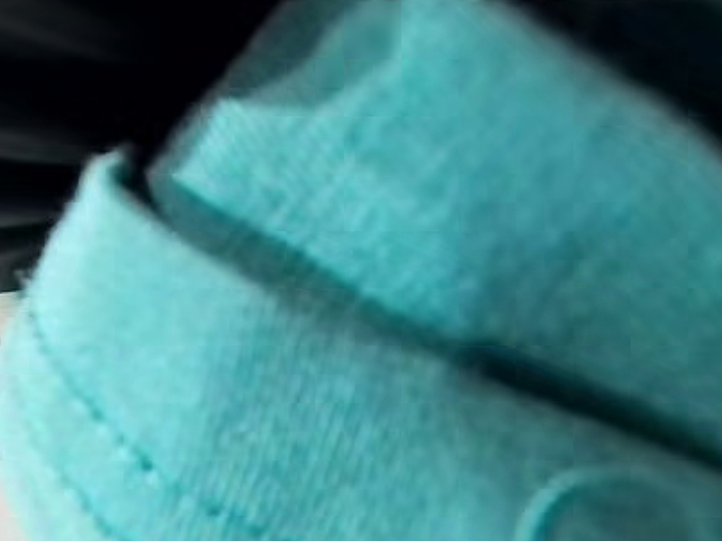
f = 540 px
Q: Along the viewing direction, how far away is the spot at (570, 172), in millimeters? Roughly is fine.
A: 53 millimeters.
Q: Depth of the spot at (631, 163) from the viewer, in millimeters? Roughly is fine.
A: 52 millimeters.
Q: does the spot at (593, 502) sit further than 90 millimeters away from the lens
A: No.
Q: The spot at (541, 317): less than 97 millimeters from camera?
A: Yes.
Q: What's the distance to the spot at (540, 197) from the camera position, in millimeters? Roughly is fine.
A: 53 millimeters.
